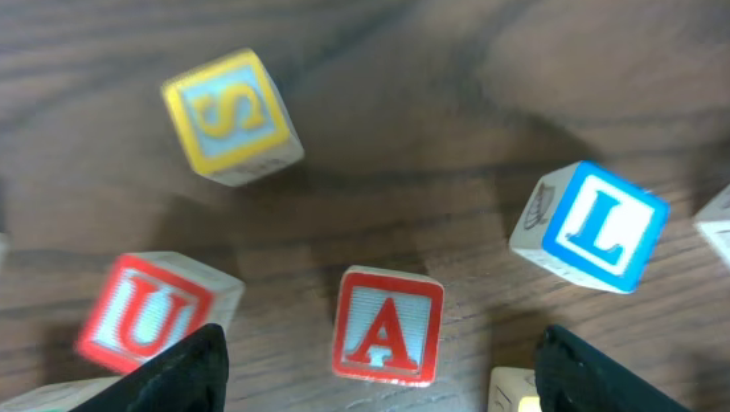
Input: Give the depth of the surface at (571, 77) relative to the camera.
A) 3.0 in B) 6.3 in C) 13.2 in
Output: B
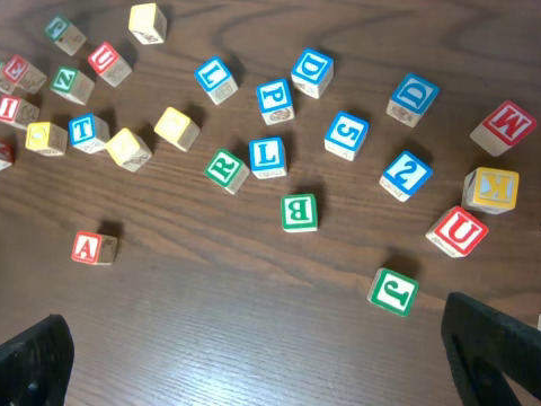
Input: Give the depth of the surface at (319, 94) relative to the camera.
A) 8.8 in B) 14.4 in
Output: B
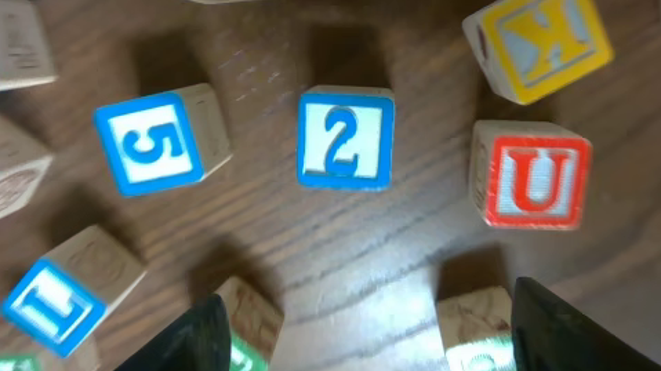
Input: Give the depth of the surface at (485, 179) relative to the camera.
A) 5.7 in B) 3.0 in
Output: A
